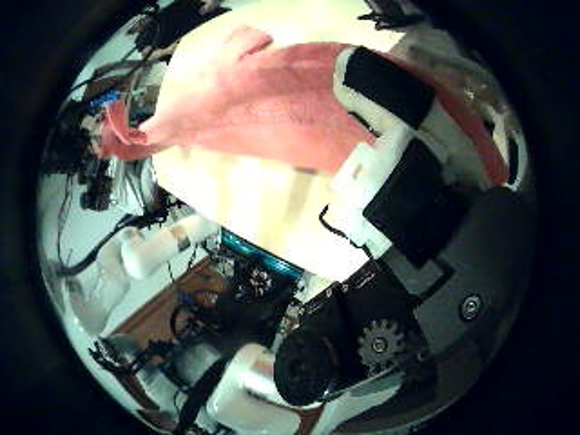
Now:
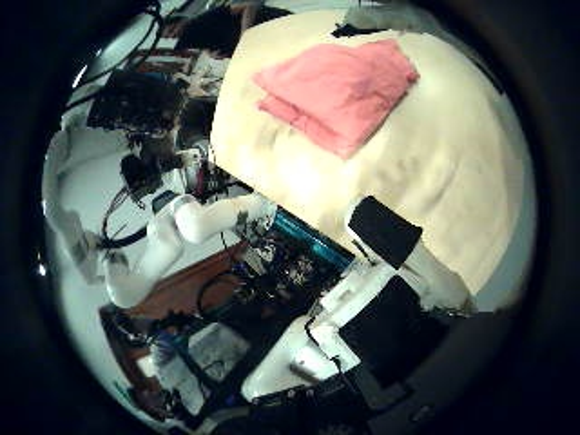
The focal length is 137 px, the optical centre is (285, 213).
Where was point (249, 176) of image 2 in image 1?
[188, 196]
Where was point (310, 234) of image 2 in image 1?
[258, 250]
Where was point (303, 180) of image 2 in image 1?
[235, 196]
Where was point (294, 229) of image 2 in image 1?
[242, 245]
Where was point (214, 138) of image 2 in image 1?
[156, 157]
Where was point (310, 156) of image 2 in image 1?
[237, 170]
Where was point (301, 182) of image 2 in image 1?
[233, 198]
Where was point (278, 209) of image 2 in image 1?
[221, 228]
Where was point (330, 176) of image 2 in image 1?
[259, 190]
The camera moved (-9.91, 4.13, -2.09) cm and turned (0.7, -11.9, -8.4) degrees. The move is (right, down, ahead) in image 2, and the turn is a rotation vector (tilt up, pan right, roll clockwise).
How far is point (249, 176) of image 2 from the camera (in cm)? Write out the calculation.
In image 1: (188, 196)
Lens distortion: too large to triangulate
Depth ≈ 49.9 cm
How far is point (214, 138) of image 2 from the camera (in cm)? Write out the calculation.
In image 1: (156, 157)
Lens distortion: too large to triangulate
Depth ≈ 58.7 cm
